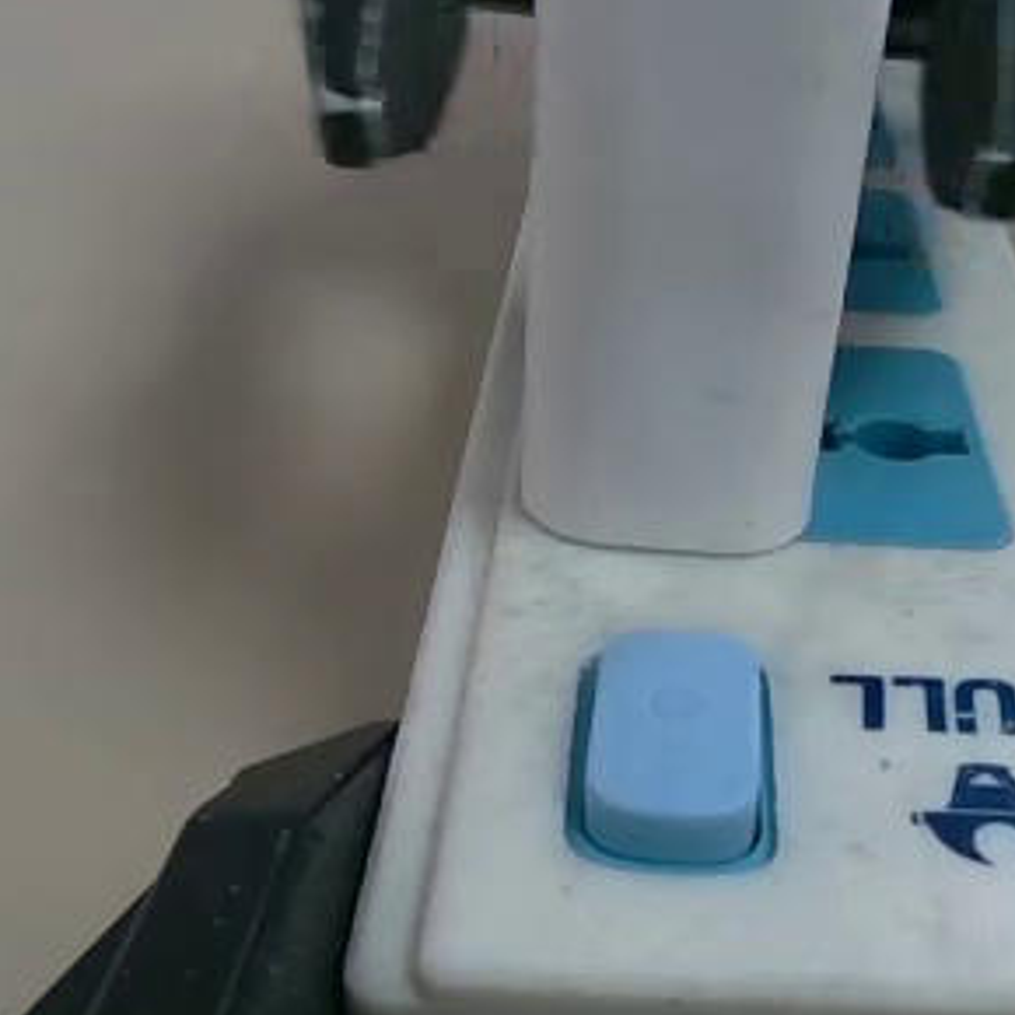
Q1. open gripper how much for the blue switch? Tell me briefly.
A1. About 13 millimeters.

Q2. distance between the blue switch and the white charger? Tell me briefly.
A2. approx 36 millimeters

